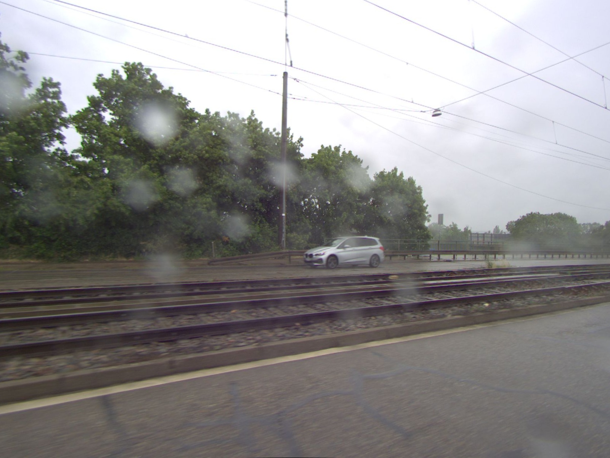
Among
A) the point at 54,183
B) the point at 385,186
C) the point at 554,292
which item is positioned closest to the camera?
the point at 554,292

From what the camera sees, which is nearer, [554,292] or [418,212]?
[554,292]

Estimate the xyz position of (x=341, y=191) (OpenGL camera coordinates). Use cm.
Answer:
(283, 285, -2954)

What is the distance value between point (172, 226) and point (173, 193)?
6.55 ft

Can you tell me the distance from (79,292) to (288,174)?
19402 mm

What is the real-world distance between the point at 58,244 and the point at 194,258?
269 inches

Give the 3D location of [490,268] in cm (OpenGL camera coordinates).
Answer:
(796, -165, -1632)

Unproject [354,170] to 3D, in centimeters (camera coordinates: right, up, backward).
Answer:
(448, 506, -3425)

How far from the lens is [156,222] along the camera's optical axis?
20656 mm

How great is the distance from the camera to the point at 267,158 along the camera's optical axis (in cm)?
2668

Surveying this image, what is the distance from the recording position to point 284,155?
27274 millimetres

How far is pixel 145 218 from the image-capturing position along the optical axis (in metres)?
20.3

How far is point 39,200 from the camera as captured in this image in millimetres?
17971

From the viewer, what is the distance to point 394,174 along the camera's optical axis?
34619 mm

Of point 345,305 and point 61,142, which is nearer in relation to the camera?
point 345,305

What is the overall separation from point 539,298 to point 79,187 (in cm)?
2027

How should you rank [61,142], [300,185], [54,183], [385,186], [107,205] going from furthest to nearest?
1. [385,186]
2. [300,185]
3. [61,142]
4. [54,183]
5. [107,205]

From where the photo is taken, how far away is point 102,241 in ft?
63.7

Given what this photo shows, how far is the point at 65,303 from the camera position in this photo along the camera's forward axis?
7.85 metres

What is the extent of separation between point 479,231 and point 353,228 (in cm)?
4276

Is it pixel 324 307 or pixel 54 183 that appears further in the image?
pixel 54 183

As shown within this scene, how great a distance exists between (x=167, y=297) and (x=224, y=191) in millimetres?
15005

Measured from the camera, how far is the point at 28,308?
6.40 metres
